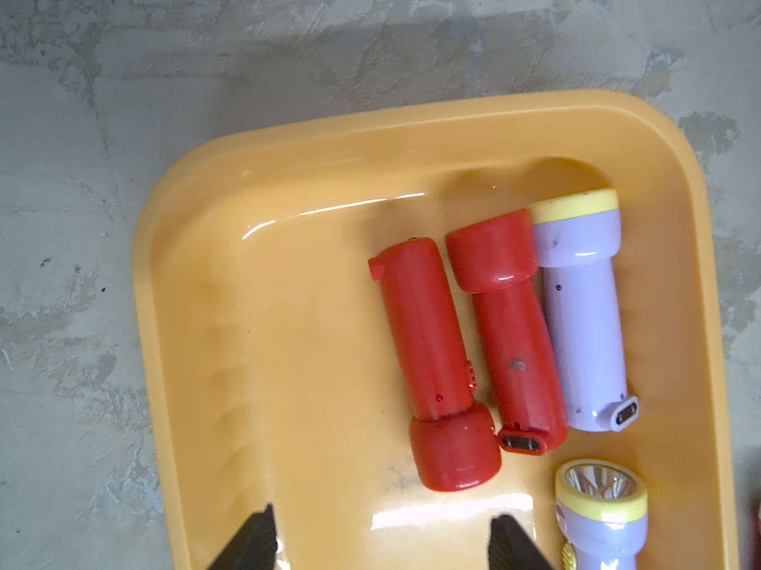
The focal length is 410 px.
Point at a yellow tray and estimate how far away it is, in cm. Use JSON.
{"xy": [277, 385], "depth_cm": 24.0}
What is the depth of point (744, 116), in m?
0.24
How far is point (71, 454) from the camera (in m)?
0.24
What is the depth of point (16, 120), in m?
0.23
